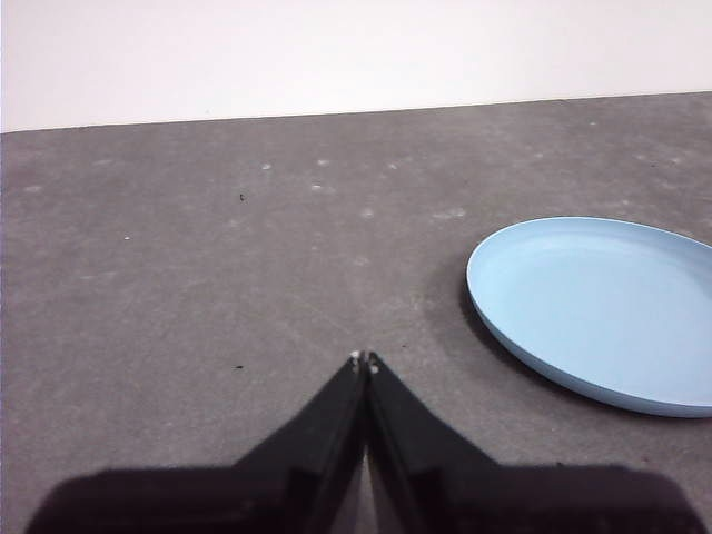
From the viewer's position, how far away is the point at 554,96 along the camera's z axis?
2.696 ft

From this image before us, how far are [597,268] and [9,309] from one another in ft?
1.391

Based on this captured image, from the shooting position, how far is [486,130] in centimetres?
69.6

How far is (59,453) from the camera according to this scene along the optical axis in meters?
0.250

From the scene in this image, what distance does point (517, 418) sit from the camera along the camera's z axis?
0.891 feet

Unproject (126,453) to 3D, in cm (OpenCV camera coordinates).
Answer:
(-11.8, 9.2, 25.1)

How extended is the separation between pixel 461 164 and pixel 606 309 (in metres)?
0.292

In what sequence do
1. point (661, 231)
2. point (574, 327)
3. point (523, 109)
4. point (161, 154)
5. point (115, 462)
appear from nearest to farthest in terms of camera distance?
point (115, 462) < point (574, 327) < point (661, 231) < point (161, 154) < point (523, 109)

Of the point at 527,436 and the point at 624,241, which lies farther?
the point at 624,241

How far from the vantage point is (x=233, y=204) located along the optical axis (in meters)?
0.494

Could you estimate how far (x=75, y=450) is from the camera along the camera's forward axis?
0.252 m

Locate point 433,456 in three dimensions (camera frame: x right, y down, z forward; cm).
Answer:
(1.1, 3.0, 8.1)

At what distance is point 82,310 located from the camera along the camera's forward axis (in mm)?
347

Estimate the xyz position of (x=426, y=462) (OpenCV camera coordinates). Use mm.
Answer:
(10, 30, 79)

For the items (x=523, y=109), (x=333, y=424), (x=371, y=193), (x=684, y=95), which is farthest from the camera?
(x=684, y=95)

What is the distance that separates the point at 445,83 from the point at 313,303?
1.783 feet

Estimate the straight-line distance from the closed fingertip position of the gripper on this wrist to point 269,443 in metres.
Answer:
0.050

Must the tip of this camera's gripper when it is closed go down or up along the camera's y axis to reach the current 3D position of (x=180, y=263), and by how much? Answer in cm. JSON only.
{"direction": "up", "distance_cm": 3.1}

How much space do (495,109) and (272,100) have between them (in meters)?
0.339

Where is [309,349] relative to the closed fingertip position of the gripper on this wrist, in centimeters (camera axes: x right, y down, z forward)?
(-3.4, 2.4, 18.3)

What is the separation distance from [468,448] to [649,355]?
27.4 cm

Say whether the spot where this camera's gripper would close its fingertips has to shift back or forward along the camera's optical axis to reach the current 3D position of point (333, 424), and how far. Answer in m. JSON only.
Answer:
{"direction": "back", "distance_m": 0.040}

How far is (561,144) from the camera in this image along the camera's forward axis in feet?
2.125

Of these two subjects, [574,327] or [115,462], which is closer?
[115,462]

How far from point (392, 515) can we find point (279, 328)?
25.2 cm

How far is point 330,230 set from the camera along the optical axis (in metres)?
0.449
